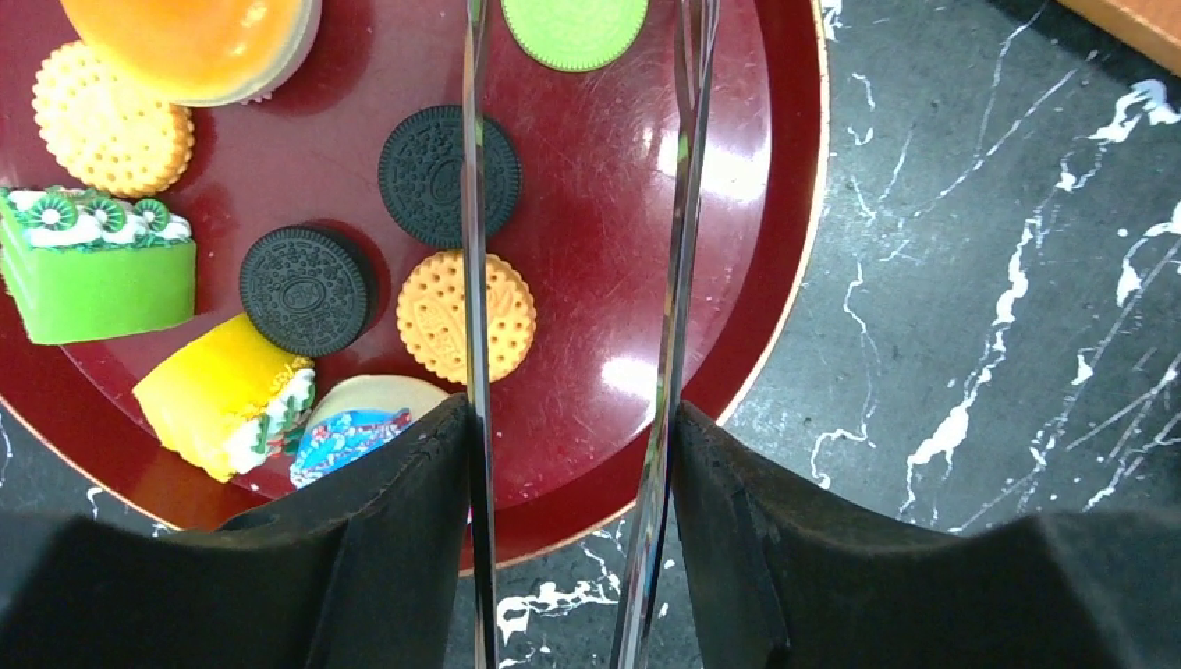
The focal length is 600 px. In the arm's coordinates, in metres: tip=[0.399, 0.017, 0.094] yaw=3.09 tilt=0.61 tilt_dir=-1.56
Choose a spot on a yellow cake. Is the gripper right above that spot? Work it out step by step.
Yellow cake: pixel (223, 395)
Spot straight below the gripper: (580, 336)
Error right in the picture ≈ -0.113 m
Error up in the picture ≈ -0.012 m
Picture right, in the arm's axes = (cos(yaw), sin(yaw)) = (cos(3.09), sin(3.09)) = (-0.999, 0.052)
Picture up, in the arm's axes = (-sin(yaw), cos(yaw)) = (-0.052, -0.999)
Move = error right × picture right + error up × picture up = -0.113 × (-0.999, 0.052) + (-0.012) × (-0.052, -0.999) = (0.114, 0.006) m
New position = tip + move = (0.399, 0.017) + (0.114, 0.006) = (0.513, 0.023) m
Length of the move = √(0.114² + 0.006²) = 0.114 m
Lined up (within 0.02 m)? 0.114 ≥ 0.02, so no
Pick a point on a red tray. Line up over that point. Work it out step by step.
Red tray: pixel (759, 209)
Spot straight below the gripper: (580, 336)
Error right in the picture ≈ 0.060 m
Error up in the picture ≈ 0.046 m
Picture right, in the arm's axes = (cos(yaw), sin(yaw)) = (cos(3.09), sin(3.09)) = (-0.999, 0.052)
Picture up, in the arm's axes = (-sin(yaw), cos(yaw)) = (-0.052, -0.999)
Move = error right × picture right + error up × picture up = 0.060 × (-0.999, 0.052) + 0.046 × (-0.052, -0.999) = (-0.062, -0.043) m
New position = tip + move = (0.399, 0.017) + (-0.062, -0.043) = (0.337, -0.026) m
Length of the move = √((-0.062)² + (-0.043)²) = 0.075 m
Lined up before moving (within 0.02 m)? 0.075 ≥ 0.02, so no
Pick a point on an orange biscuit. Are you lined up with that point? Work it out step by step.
Orange biscuit: pixel (439, 317)
Spot straight below the gripper: (580, 336)
Error right in the picture ≈ -0.048 m
Error up in the picture ≈ 0.010 m
Picture right, in the arm's axes = (cos(yaw), sin(yaw)) = (cos(3.09), sin(3.09)) = (-0.999, 0.052)
Picture up, in the arm's axes = (-sin(yaw), cos(yaw)) = (-0.052, -0.999)
Move = error right × picture right + error up × picture up = -0.048 × (-0.999, 0.052) + 0.010 × (-0.052, -0.999) = (0.047, -0.012) m
New position = tip + move = (0.399, 0.017) + (0.047, -0.012) = (0.446, 0.005) m
Length of the move = √(0.047² + (-0.012)²) = 0.049 m
Lined up (within 0.02 m)? 0.049 ≥ 0.02, so no
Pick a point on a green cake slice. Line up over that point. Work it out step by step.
Green cake slice: pixel (98, 272)
Spot straight below the gripper: (580, 336)
Error right in the picture ≈ -0.146 m
Error up in the picture ≈ 0.028 m
Picture right, in the arm's axes = (cos(yaw), sin(yaw)) = (cos(3.09), sin(3.09)) = (-0.999, 0.052)
Picture up, in the arm's axes = (-sin(yaw), cos(yaw)) = (-0.052, -0.999)
Move = error right × picture right + error up × picture up = -0.146 × (-0.999, 0.052) + 0.028 × (-0.052, -0.999) = (0.144, -0.036) m
New position = tip + move = (0.399, 0.017) + (0.144, -0.036) = (0.543, -0.019) m
Length of the move = √(0.144² + (-0.036)²) = 0.148 m
Lined up before moving (within 0.02 m)? 0.148 ≥ 0.02, so no
